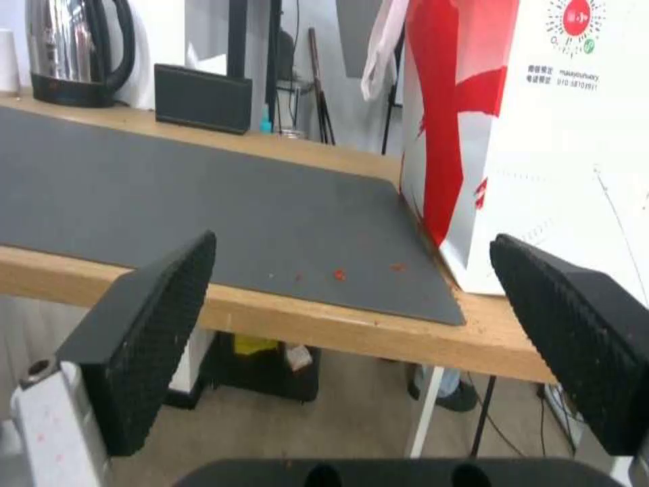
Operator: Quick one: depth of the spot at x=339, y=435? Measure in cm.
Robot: about 129 centimeters
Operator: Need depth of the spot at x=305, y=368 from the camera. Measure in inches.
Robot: about 57 inches
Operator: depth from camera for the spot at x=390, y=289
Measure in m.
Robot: about 0.30 meters
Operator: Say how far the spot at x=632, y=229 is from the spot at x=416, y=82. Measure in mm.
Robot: about 229 millimeters
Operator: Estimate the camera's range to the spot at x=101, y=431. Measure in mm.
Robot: about 68 millimeters
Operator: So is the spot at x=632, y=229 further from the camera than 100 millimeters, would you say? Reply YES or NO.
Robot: YES
